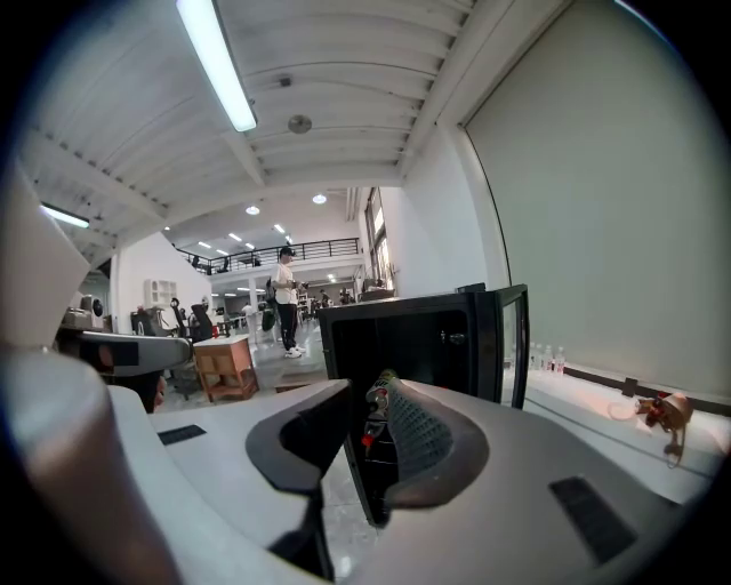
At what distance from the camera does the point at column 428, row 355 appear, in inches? approx. 26.3 inches
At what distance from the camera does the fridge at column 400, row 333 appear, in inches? approx. 27.8 inches
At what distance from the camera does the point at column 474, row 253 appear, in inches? approx. 52.0 inches
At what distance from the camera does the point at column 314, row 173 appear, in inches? approx. 85.4 inches
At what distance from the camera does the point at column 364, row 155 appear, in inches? approx. 84.4 inches
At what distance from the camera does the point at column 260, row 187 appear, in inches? approx. 79.7 inches
